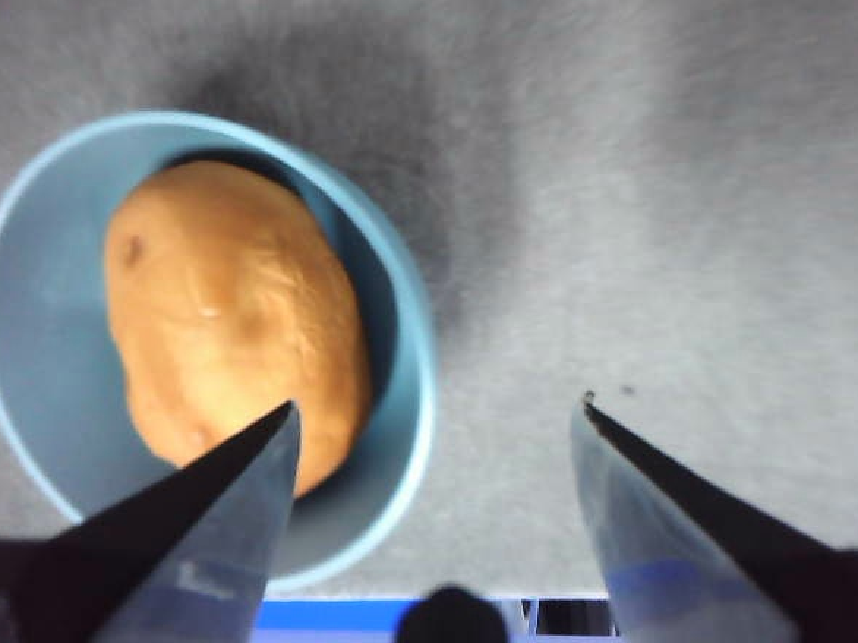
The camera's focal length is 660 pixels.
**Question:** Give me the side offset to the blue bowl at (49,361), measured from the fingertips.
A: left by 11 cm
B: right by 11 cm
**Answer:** A

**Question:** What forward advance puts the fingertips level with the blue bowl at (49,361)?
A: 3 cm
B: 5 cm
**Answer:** B

